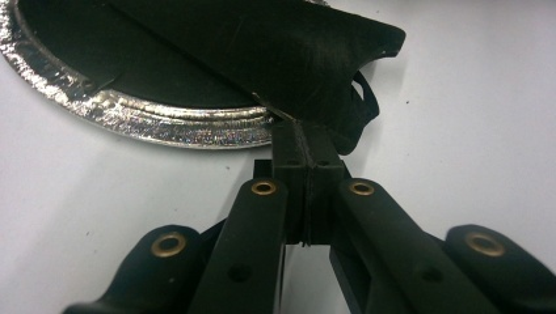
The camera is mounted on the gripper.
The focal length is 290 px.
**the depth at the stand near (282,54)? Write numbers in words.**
Eleven centimetres.

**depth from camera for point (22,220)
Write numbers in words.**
Ten centimetres.

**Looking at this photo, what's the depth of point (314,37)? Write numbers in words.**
Eleven centimetres.

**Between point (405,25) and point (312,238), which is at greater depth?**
Point (405,25).

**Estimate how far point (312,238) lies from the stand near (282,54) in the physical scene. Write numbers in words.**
Seven centimetres.

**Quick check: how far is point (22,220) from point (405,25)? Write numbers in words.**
Nineteen centimetres.

